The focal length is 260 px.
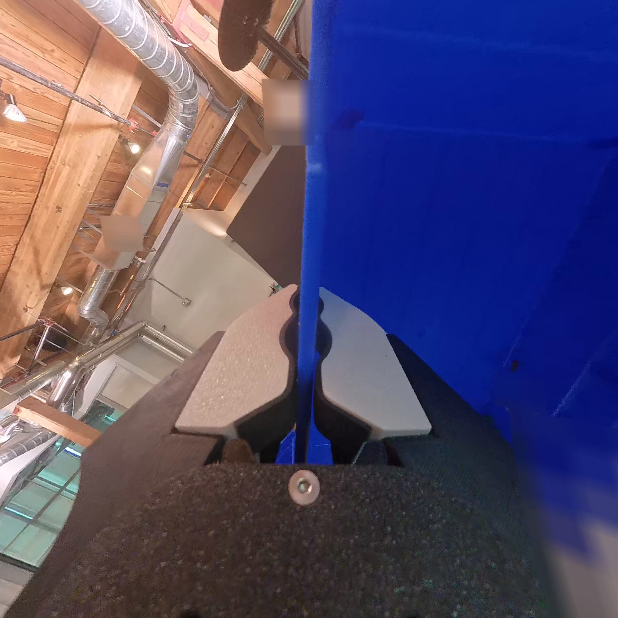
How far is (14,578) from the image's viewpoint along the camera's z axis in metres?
3.536

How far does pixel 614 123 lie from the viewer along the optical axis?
0.441 feet

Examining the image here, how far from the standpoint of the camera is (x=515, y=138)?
0.148 m

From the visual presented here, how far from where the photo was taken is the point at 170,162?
2816mm

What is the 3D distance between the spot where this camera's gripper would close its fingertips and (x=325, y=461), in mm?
174

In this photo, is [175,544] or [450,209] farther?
[450,209]

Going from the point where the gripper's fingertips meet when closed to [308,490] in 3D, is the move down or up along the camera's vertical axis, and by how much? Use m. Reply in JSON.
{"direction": "down", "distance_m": 0.045}

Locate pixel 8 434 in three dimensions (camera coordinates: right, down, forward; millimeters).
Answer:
(-3881, 1625, 3352)

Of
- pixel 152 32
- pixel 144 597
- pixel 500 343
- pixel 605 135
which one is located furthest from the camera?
pixel 152 32

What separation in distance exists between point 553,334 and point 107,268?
3.879 m

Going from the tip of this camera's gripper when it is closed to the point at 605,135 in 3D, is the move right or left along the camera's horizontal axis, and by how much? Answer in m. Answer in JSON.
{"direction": "right", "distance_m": 0.163}

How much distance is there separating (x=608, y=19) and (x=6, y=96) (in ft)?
10.495

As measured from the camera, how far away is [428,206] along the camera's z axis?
0.542 feet

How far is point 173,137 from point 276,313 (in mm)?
3411

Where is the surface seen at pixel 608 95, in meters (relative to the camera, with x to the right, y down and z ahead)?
(0.139, -0.100, 0.121)

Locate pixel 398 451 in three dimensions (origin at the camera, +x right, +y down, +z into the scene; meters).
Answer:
(0.020, 0.033, 0.059)

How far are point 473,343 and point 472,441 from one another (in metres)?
0.179

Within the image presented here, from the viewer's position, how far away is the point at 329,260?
174 millimetres

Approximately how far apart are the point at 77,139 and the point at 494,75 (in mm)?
3608

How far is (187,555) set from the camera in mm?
41

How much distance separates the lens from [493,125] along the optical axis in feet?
0.461

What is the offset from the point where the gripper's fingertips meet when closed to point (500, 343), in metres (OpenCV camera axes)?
(0.158, 0.038, 0.069)

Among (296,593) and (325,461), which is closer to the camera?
(296,593)

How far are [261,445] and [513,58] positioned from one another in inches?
6.89

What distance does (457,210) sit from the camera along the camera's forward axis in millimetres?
167

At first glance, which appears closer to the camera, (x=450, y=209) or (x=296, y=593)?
(x=296, y=593)

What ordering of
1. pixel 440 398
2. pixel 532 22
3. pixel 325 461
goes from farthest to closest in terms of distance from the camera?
pixel 325 461 > pixel 532 22 > pixel 440 398
